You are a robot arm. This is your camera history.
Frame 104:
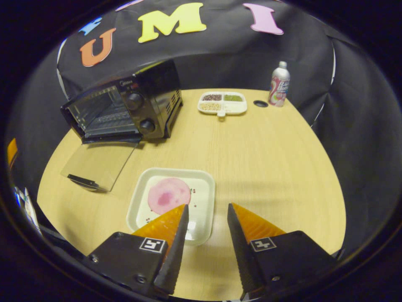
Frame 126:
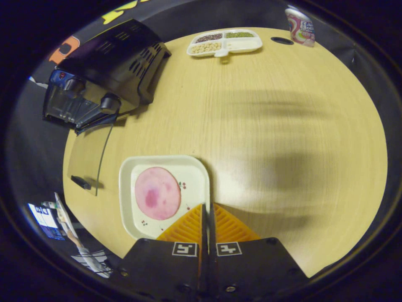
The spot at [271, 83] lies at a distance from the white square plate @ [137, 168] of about 10 in.
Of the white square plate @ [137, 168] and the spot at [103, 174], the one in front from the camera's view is the white square plate @ [137, 168].
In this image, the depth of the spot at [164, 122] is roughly 8 in.
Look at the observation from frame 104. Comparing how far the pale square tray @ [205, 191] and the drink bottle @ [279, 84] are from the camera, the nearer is the pale square tray.
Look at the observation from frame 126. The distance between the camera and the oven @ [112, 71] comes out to 5 in.
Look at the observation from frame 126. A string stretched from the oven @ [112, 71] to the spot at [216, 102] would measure 7 in.
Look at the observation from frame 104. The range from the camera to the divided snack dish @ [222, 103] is 16 in.
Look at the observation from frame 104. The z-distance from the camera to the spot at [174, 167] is 11 in.
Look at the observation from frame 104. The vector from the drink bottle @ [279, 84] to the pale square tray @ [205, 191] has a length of 17 in.
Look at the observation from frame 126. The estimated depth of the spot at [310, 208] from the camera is 4 in.
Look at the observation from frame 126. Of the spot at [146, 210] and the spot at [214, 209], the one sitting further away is the spot at [146, 210].
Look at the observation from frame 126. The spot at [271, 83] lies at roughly 6 in from the camera.
